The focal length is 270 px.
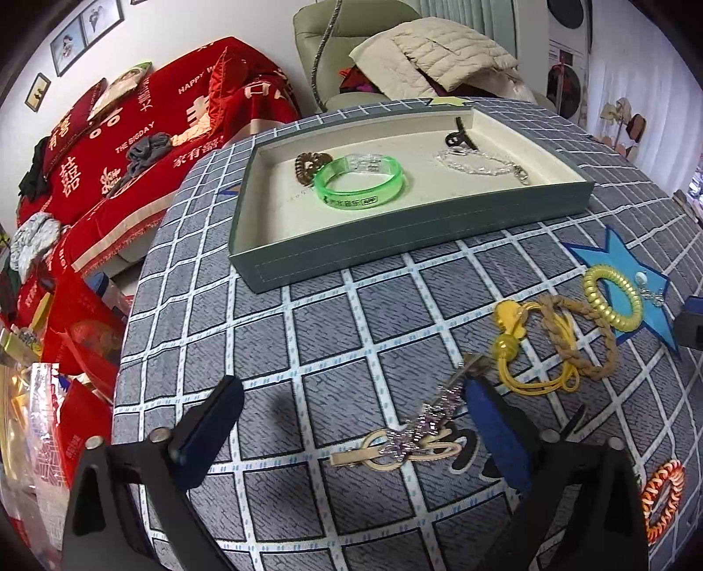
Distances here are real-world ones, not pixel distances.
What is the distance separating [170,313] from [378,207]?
0.593ft

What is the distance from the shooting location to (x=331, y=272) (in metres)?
0.171

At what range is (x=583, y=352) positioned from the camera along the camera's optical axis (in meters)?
0.110

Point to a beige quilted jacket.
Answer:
(444,52)

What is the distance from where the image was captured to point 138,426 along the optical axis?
121mm

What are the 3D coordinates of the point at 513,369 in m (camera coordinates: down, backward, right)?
(0.034, -0.115, 0.079)

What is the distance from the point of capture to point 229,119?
69.6cm

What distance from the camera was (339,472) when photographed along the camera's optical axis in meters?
0.102

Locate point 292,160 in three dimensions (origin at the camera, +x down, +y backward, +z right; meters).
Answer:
(-0.170, -0.290, -0.075)

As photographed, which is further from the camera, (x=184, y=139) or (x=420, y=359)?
(x=184, y=139)

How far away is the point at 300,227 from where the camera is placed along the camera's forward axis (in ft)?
0.661

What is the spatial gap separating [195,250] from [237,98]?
32.37 inches

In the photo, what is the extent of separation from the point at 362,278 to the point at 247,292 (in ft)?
0.256

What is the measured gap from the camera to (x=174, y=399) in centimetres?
13.2

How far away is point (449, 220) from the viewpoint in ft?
0.511

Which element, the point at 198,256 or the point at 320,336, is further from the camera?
the point at 198,256

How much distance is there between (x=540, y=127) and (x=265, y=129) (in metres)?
0.810

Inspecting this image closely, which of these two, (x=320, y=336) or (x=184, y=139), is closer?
(x=320, y=336)
